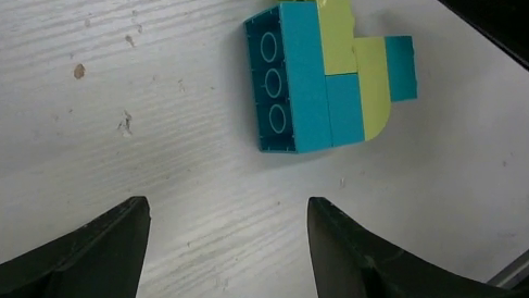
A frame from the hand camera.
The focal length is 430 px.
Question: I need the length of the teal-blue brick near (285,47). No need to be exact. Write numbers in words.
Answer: Six centimetres

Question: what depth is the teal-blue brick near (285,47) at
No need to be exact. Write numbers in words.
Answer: Eighteen centimetres

